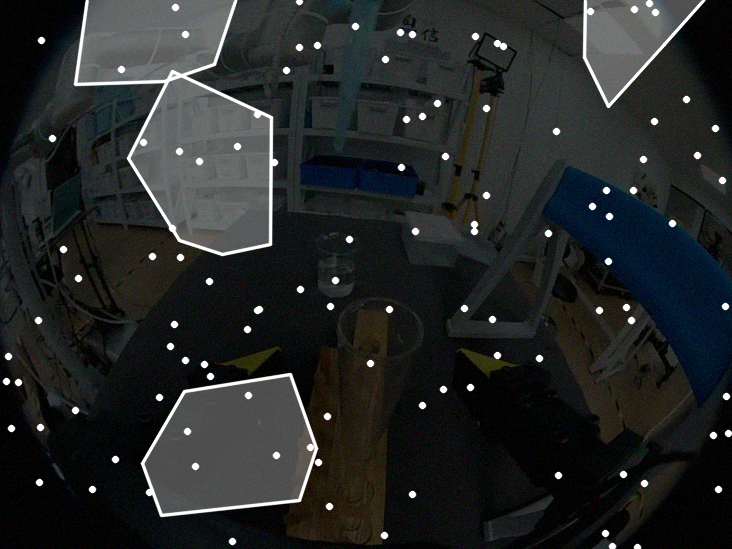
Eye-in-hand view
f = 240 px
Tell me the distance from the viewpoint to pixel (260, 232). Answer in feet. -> 1.7
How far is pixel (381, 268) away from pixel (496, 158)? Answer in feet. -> 7.3
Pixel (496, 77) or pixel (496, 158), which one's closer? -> pixel (496, 77)
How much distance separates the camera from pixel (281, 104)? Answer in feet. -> 4.6
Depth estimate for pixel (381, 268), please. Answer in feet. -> 1.5
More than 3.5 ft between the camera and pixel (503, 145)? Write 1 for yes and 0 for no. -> 1
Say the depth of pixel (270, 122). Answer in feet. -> 4.8
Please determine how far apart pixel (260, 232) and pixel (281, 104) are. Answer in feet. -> 4.8
